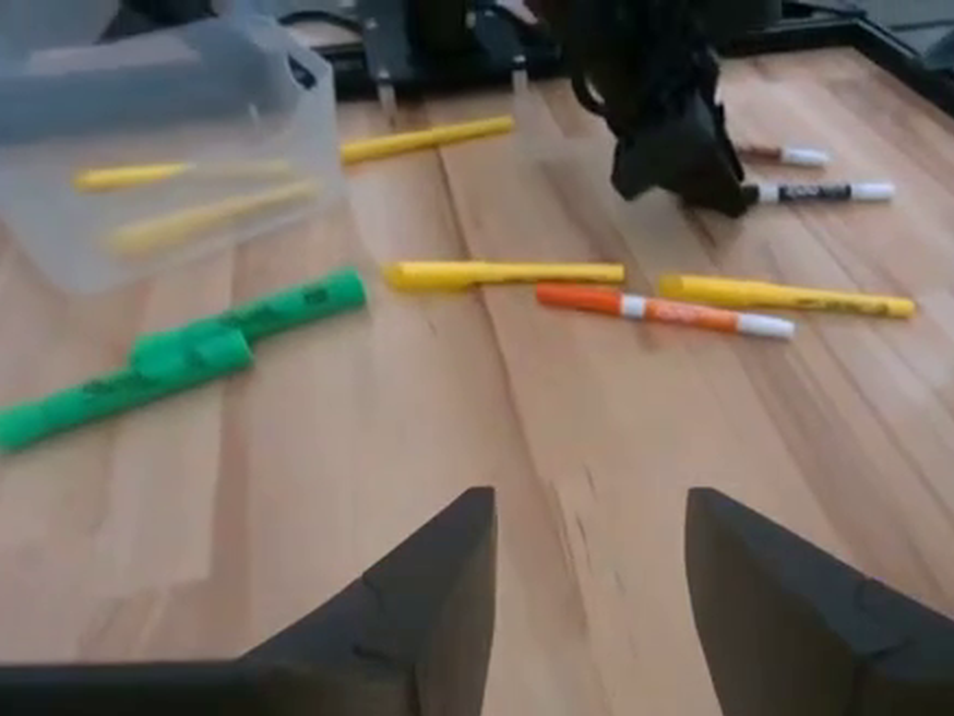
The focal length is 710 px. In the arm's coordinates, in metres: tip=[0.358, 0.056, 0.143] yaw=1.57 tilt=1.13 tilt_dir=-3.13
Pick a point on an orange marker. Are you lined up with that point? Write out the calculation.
Orange marker: pixel (607, 302)
Going straight down, the gripper lands: below the image
Error right in the image ≈ 0.027 m
Error up in the image ≈ 0.237 m
Image right, in the arm's axes = (cos(yaw), sin(yaw)) = (cos(1.57), sin(1.57)) = (0.001, 1.000)
Image up, in the arm's axes = (-sin(yaw), cos(yaw)) = (-1.000, 0.001)
Move = error right × image right + error up × image up = 0.027 × (0.001, 1.000) + 0.237 × (-1.000, 0.001) = (-0.237, 0.027) m
New position = tip + move = (0.358, 0.056) + (-0.237, 0.027) = (0.121, 0.083) m
Distance to move = √((-0.237)² + 0.027²) = 0.239 m
Lined up (within 0.02 m)? 0.239 ≥ 0.02, so no
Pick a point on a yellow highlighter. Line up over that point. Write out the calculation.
Yellow highlighter: pixel (140, 239)
Going straight down, the gripper lands: below the image
Error right in the image ≈ -0.231 m
Error up in the image ≈ 0.275 m
Image right, in the arm's axes = (cos(yaw), sin(yaw)) = (cos(1.57), sin(1.57)) = (0.001, 1.000)
Image up, in the arm's axes = (-sin(yaw), cos(yaw)) = (-1.000, 0.001)
Move = error right × image right + error up × image up = -0.231 × (0.001, 1.000) + 0.275 × (-1.000, 0.001) = (-0.275, -0.231) m
New position = tip + move = (0.358, 0.056) + (-0.275, -0.231) = (0.083, -0.175) m
Distance to move = √((-0.275)² + (-0.231)²) = 0.359 m
Lined up before the move (within 0.02 m)? 0.359 ≥ 0.02, so no
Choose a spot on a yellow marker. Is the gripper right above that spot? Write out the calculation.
Yellow marker: pixel (734, 293)
Going straight down, the gripper lands: below the image
Error right in the image ≈ 0.096 m
Error up in the image ≈ 0.244 m
Image right, in the arm's axes = (cos(yaw), sin(yaw)) = (cos(1.57), sin(1.57)) = (0.001, 1.000)
Image up, in the arm's axes = (-sin(yaw), cos(yaw)) = (-1.000, 0.001)
Move = error right × image right + error up × image up = 0.096 × (0.001, 1.000) + 0.244 × (-1.000, 0.001) = (-0.244, 0.096) m
New position = tip + move = (0.358, 0.056) + (-0.244, 0.096) = (0.114, 0.152) m
Distance to move = √((-0.244)² + 0.096²) = 0.262 m
Lined up (within 0.02 m)? 0.262 ≥ 0.02, so no
